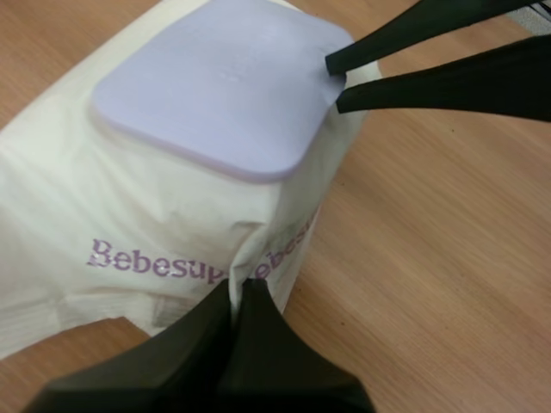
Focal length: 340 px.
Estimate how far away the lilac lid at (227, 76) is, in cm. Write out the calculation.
Actual size ≈ 7.3 cm
Edges: (146, 44), (324, 116)
Size in pixels = √((324 − 146)² + (116 − 44)²) = 192 px
Depth = focal length × actual size / size in pixels = 340 × 7.3 / 192 = 12.9 cm
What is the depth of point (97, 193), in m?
0.11
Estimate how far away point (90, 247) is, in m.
0.11
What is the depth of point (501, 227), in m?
0.26
